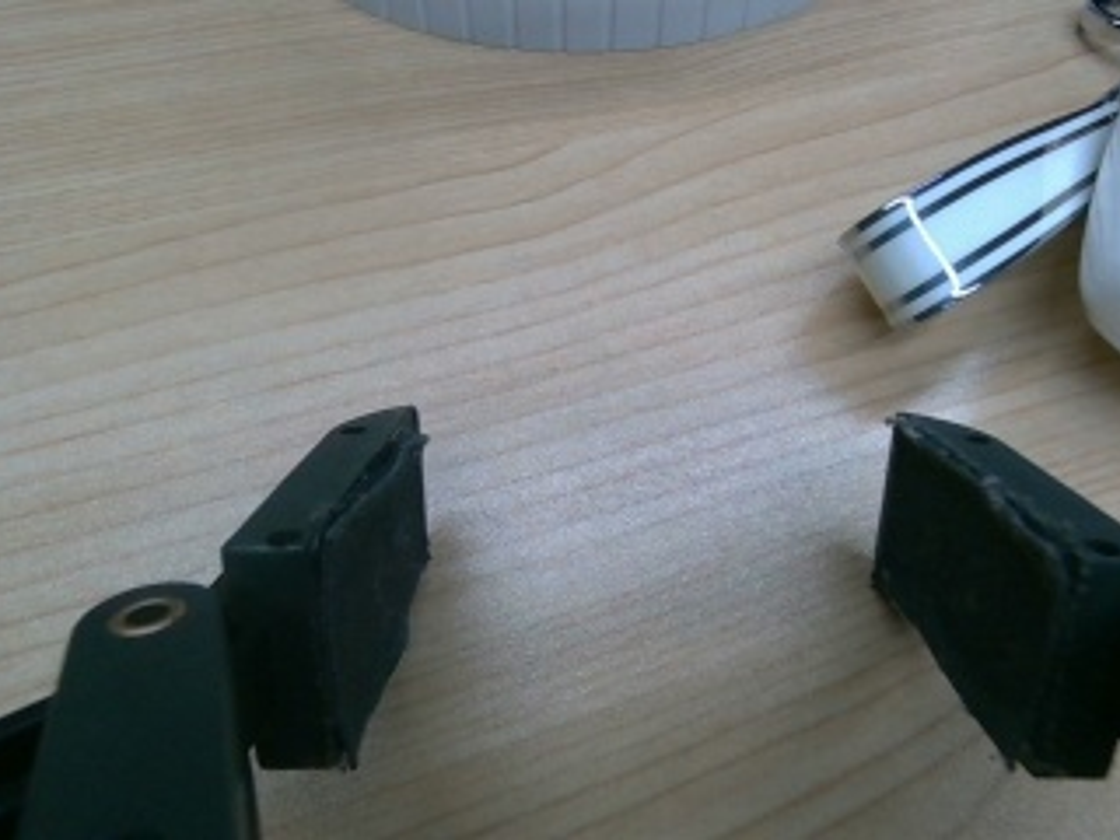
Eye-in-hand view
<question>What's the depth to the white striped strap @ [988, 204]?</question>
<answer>0.113 meters</answer>
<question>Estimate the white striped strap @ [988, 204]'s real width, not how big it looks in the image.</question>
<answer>0.017 meters</answer>
